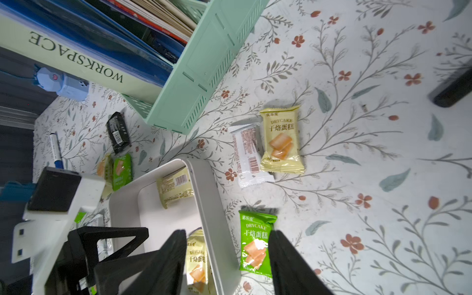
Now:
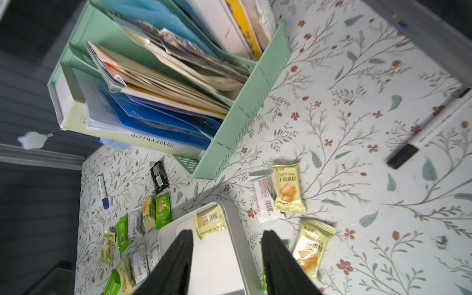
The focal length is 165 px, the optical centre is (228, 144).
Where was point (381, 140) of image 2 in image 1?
[428, 66]
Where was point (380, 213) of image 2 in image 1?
[413, 172]
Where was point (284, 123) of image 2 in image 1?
[282, 52]
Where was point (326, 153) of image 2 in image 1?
[339, 90]
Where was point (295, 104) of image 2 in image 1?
[299, 24]
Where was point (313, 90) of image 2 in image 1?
[327, 2]
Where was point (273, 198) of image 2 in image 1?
[261, 154]
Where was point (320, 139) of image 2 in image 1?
[332, 72]
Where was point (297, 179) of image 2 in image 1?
[295, 128]
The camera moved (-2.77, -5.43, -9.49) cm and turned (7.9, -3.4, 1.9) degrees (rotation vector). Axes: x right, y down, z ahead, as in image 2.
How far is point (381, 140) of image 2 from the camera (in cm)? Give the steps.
In image 1: (428, 66)
Lens distortion: small, but non-square pixels can throw off triangulation
Estimated depth ≈ 26.7 cm
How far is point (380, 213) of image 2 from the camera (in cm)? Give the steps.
In image 1: (413, 172)
Lens distortion: small
Without the rotation = (413, 172) rotated by (-7.9, 3.4, -1.9) degrees = (445, 192)
Disparity in x = 445 - 380 = 65 px
Pixels from centre = 445 - 228 = 217 px
Depth = (focal length * move right - pixels from centre * move ahead) / disparity = (165 * (-2.77) - 217 * (-9.49)) / 65 = (-457.05 - (-2059.33)) / 65 = 1602.28 / 65 = 24.7 cm
